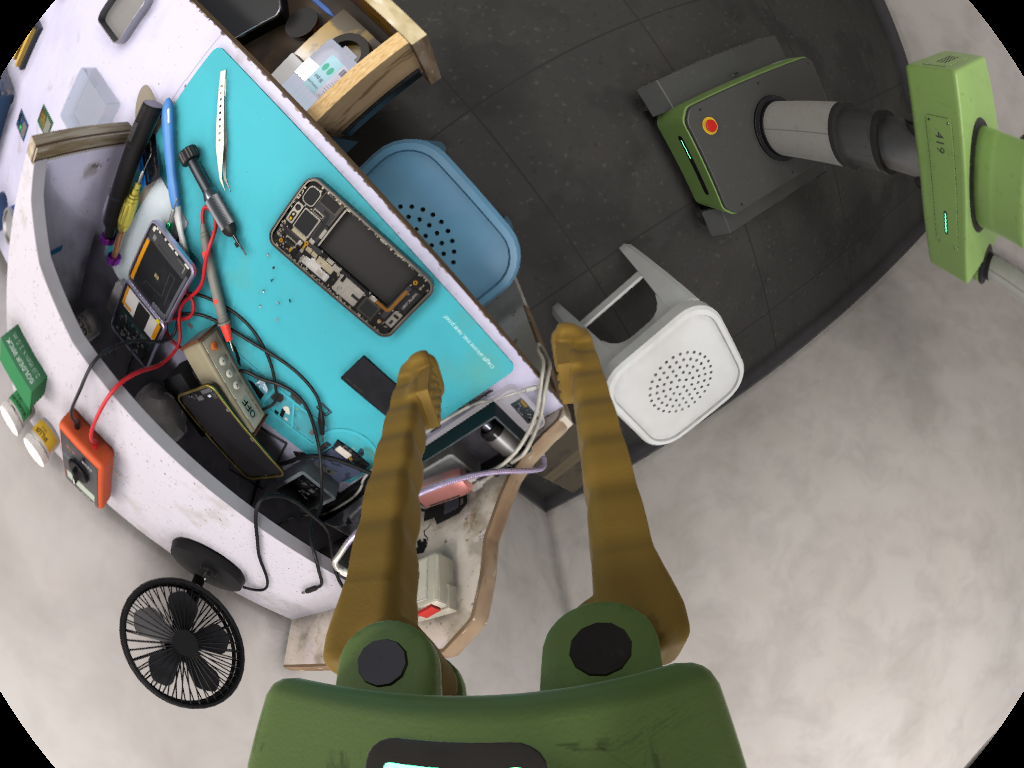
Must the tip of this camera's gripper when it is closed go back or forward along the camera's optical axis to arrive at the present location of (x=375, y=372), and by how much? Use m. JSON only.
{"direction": "forward", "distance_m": 0.156}

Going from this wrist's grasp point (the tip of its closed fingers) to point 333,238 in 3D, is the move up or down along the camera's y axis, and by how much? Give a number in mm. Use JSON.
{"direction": "up", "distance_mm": 110}

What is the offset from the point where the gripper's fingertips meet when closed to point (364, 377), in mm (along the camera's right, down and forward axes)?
(-136, 4, 158)

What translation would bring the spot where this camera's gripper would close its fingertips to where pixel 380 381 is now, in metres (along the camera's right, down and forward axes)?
(-0.121, 0.008, 0.162)

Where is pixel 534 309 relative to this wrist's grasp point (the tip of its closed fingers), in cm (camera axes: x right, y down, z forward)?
(8.0, -22.8, 96.0)

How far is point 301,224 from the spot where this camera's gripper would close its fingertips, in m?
0.21

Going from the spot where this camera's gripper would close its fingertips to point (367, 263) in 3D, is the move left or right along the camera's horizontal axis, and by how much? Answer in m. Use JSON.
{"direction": "left", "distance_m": 0.113}

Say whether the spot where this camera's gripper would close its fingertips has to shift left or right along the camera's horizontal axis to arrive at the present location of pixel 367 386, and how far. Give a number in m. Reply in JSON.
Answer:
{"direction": "left", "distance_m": 0.135}

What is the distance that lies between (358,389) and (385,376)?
0.111 feet

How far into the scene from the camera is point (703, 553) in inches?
41.03

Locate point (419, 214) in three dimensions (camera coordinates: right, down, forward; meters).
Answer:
(-0.153, -0.280, 0.537)

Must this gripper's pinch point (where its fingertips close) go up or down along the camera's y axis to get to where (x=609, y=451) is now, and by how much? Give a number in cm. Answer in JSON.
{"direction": "down", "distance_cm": 2.7}

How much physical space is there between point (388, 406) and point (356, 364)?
0.185ft

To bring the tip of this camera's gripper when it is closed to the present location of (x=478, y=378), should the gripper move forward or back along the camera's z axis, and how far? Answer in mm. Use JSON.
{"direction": "forward", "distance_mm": 178}

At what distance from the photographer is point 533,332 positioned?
542mm

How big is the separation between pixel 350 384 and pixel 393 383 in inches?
1.77

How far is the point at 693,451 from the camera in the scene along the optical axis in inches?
52.88

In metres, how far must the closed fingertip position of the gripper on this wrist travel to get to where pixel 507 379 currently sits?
0.19

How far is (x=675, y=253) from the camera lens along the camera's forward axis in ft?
3.48

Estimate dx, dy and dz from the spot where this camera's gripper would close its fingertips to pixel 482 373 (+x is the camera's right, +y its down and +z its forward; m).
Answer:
(-0.021, 0.000, 0.175)
